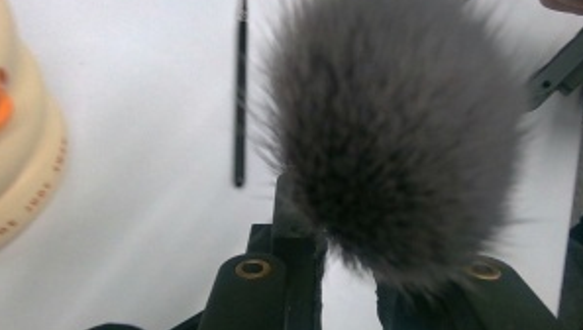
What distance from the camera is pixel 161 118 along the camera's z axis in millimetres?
236

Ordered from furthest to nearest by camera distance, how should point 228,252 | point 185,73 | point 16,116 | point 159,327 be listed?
point 185,73, point 228,252, point 159,327, point 16,116

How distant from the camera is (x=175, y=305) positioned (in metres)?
0.193

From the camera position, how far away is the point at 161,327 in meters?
0.187

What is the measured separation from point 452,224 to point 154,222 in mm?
169

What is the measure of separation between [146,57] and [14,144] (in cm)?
11.2

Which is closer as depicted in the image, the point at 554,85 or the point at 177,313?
the point at 554,85

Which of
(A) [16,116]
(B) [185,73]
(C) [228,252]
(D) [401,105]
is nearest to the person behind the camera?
(D) [401,105]

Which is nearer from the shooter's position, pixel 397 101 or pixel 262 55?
pixel 397 101

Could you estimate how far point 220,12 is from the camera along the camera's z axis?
0.925 ft

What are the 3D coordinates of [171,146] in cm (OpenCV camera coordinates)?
(-6.4, -1.0, 23.0)

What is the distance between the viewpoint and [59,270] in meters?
0.190

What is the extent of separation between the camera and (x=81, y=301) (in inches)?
7.31

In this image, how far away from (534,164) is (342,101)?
0.259 meters

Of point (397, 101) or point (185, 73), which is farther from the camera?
point (185, 73)

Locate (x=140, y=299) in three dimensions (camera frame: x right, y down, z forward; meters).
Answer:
(-0.068, 0.060, 0.191)

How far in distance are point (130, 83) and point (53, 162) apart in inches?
2.81

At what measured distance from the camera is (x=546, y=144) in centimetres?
28.8

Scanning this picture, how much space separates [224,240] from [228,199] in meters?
0.022

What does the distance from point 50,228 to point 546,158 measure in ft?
0.976

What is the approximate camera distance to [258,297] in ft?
0.215

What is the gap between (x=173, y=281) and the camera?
198mm

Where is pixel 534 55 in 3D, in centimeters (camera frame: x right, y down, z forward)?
(19.1, -8.5, 32.8)
